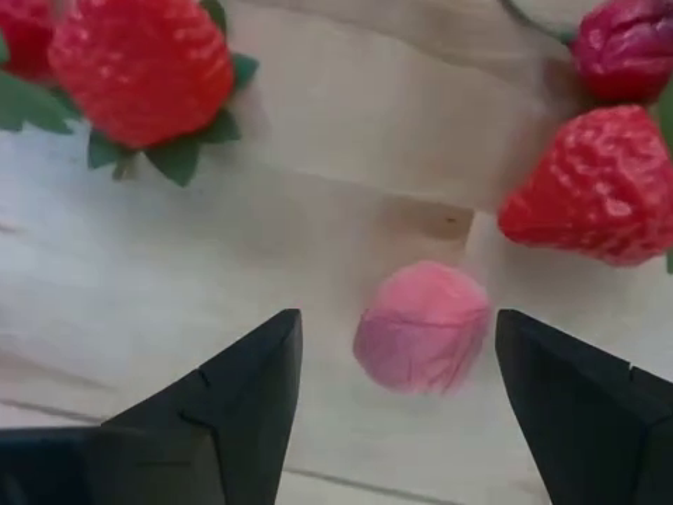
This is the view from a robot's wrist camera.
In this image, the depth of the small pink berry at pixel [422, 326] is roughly 3.9 inches.
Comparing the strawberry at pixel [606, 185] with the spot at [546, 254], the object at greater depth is the spot at [546, 254].
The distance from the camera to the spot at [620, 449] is 2.5 inches.
